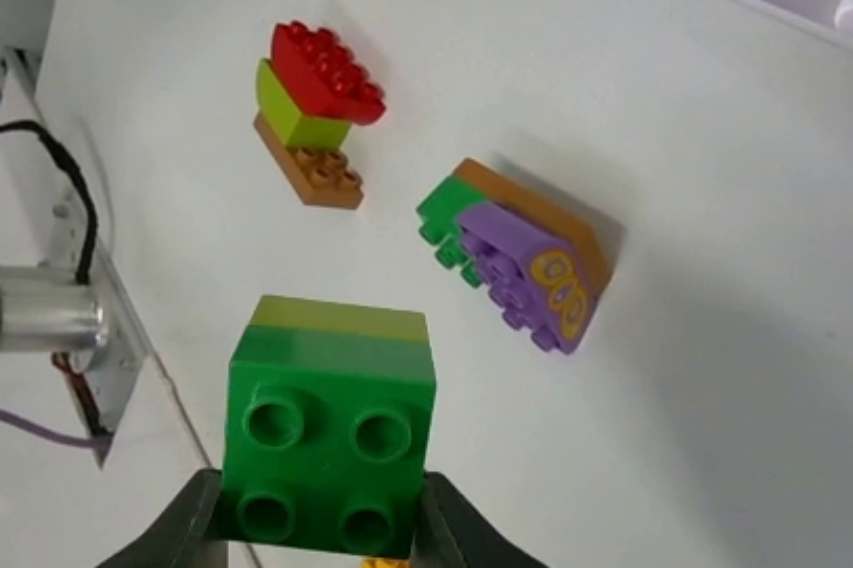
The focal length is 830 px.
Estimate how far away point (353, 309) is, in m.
0.151
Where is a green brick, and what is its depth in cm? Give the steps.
Position in the image: (294, 128)
Opposite edges: (256, 87), (338, 150)
Size in the image = √((338 - 256)² + (150 - 87)²) = 103 px
Real size ≈ 5.1 cm
Depth = focal length · real size / size in the image = 830 · 5.1 / 103 = 41.1 cm
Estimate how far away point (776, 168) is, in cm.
24.4
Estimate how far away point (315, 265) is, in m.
0.428
